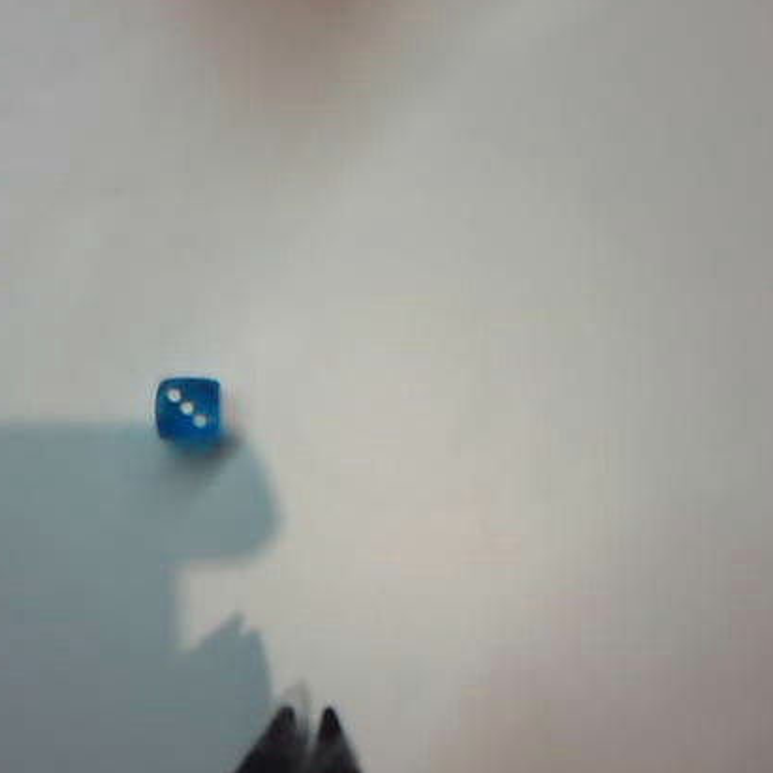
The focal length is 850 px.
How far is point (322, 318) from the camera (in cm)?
17.7
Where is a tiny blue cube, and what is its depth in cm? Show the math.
Pixel: (189, 399)
Opposite edges: (188, 378), (188, 448)
Span in pixels = 448 − 378 = 70 px
True span ≈ 1.3 cm
Distance = focal length × true span ÷ span in pixels = 850 × 1.3 ÷ 70 = 15.8 cm
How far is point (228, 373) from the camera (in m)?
0.173
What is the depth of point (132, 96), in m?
0.178
